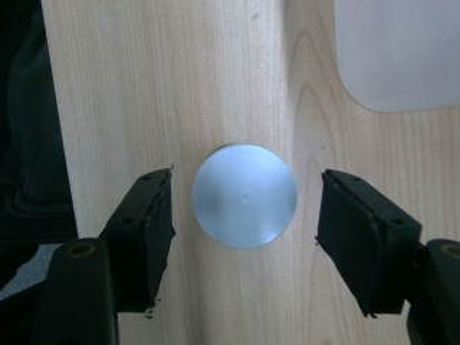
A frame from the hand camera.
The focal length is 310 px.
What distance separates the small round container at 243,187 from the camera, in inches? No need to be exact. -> Roughly 4 in.
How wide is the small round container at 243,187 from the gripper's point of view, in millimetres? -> About 36 mm across.
